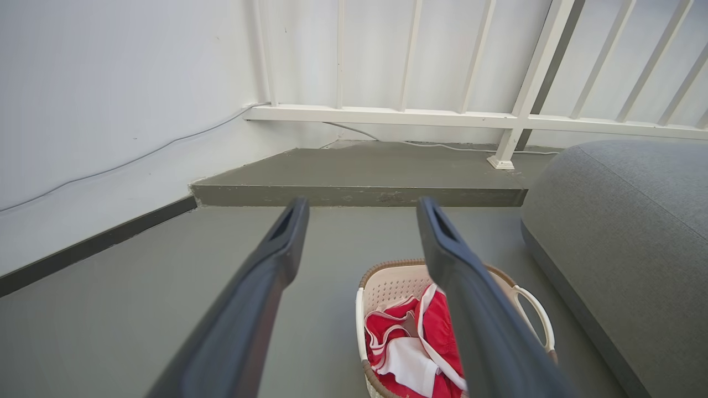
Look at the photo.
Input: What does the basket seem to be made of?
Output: Plastic, by the look of it.
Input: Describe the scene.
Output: Two dark gripper fingers reach over a grey floor toward a basket holding red and white fabric. A grey upholstered piece of furniture stands on the right. Behind them are a low step, a white railing and white walls with a thin cable.
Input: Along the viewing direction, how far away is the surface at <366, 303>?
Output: approx. 495 millimeters
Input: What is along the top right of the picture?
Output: It is a white railing with upright bars.
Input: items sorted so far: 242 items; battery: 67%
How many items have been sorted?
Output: So far, 242 items have been sorted.
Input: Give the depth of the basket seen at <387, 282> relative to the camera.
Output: approx. 516 millimeters
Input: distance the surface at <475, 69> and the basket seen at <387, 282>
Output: approx. 654 millimeters
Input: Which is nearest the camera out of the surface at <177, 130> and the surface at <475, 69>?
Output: the surface at <177, 130>
